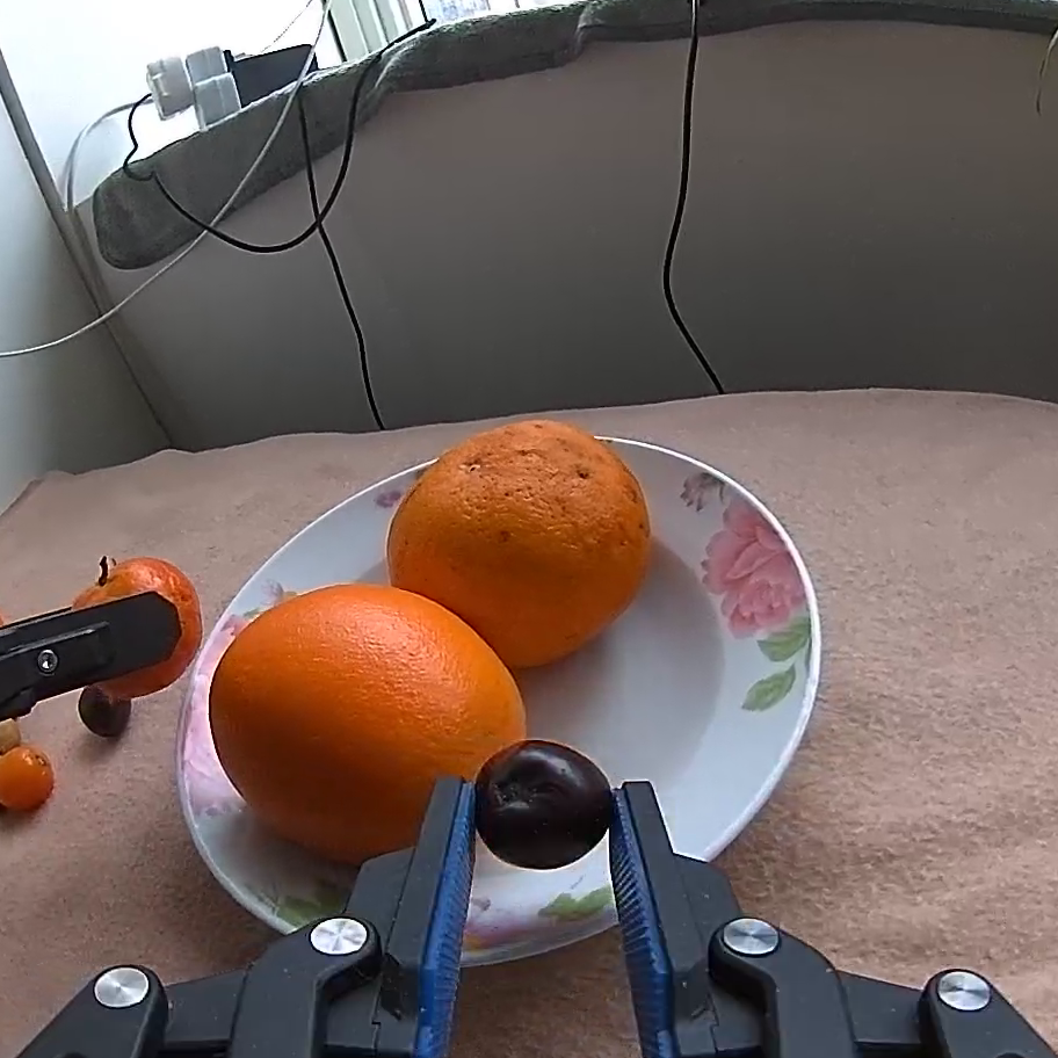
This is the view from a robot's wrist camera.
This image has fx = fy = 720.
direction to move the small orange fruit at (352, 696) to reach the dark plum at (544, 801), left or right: right
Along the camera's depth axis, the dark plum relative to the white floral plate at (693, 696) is closer.
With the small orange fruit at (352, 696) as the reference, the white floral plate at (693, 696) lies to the right in the picture.
